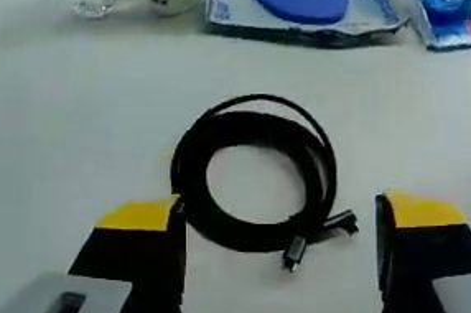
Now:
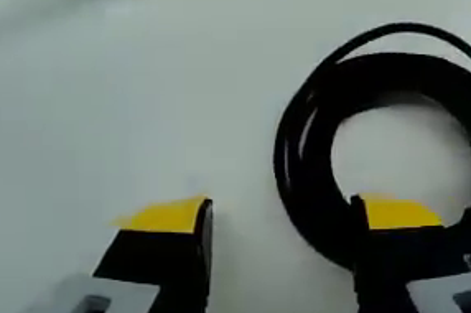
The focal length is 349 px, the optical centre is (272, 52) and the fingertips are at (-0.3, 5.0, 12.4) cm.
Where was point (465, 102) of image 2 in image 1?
[302, 152]
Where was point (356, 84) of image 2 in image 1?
[225, 130]
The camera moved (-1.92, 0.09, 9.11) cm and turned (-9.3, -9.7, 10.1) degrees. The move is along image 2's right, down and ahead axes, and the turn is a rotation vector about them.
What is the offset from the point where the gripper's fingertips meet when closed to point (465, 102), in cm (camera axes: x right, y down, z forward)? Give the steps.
Same point in image 1: (302, 152)
Lens distortion: too large to triangulate
Depth by eye: about 14.6 cm
Right of the camera: about 9.1 cm
Down from the camera: about 2.4 cm
Offset = (right, down, depth) - fingertips = (9.1, 2.4, 14.6) - (-0.3, 5.0, 12.4) = (9.4, -2.6, 2.2) cm
Between the fingers? no
